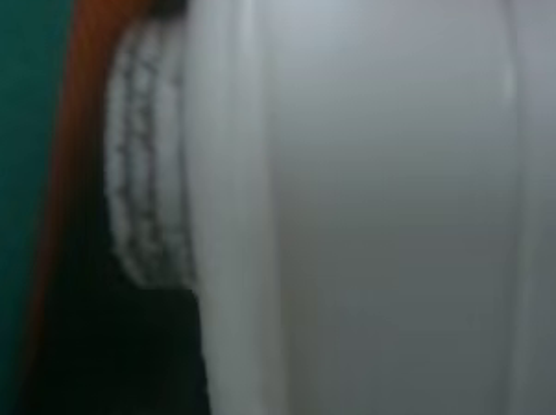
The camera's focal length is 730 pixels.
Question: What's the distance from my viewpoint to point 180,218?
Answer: 0.057m

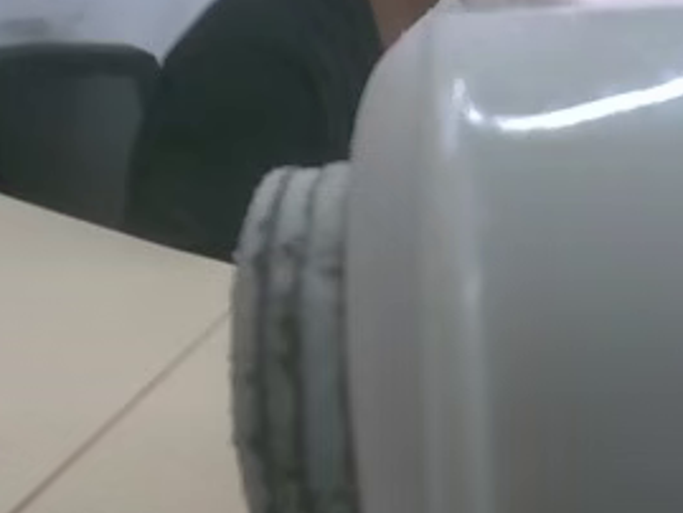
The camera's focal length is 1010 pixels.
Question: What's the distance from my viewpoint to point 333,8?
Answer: 0.901m

